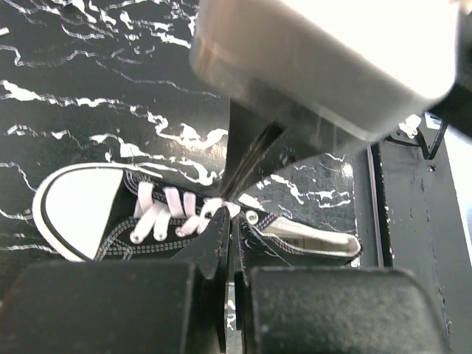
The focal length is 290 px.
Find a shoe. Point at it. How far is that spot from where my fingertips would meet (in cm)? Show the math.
Where the fingertips would meet: pixel (233, 217), depth ≈ 14.9 cm
Shoe: pixel (97, 212), depth ≈ 20.8 cm
Forward = object depth - fingertip depth = 20.8 - 14.9 = 5.9 cm
Right of the fingertips ≈ -10.0 cm
Down from the fingertips ≈ 0.4 cm
Distance = √(forward² + right² + down²) = √(5.9² + (-10.0)² + 0.4²) = 11.6 cm
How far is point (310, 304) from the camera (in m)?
0.031
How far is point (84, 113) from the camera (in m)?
0.272
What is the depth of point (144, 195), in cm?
21.0
